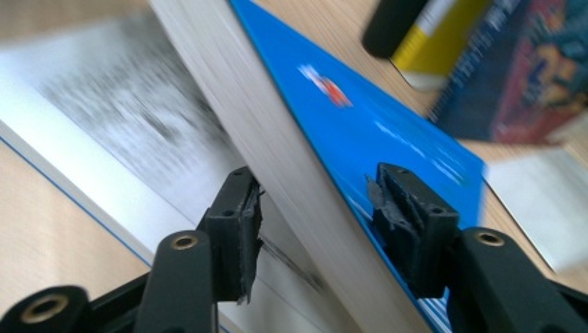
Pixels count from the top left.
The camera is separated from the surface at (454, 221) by 7 cm.
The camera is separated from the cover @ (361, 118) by 17 cm.
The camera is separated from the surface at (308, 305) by 13 cm.
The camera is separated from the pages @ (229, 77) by 9 cm.
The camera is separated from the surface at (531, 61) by 21 cm.
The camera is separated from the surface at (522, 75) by 22 cm.
